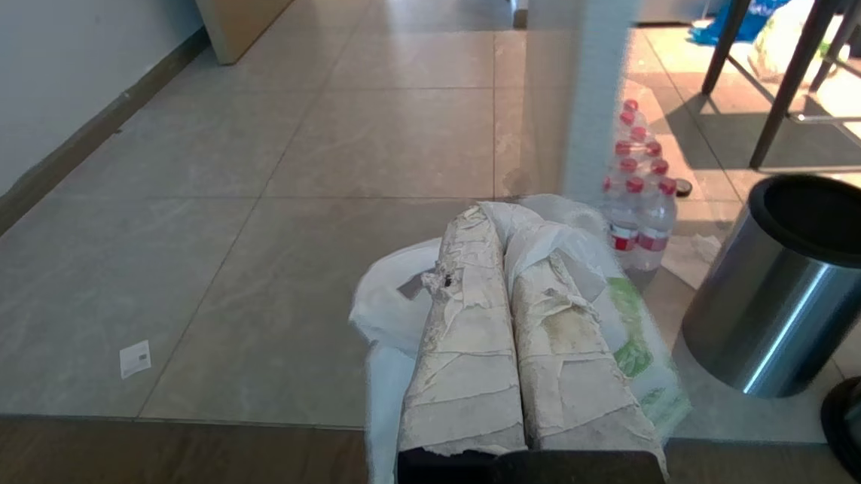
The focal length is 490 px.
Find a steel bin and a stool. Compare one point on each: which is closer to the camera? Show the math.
Steel bin: pixel (795, 285), depth ≈ 67.4 cm
Stool: pixel (795, 59), depth ≈ 109.3 cm
Comparison: 67.4 < 109.3
Closer: steel bin
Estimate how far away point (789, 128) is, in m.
1.439
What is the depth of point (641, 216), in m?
0.954
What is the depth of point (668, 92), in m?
1.619
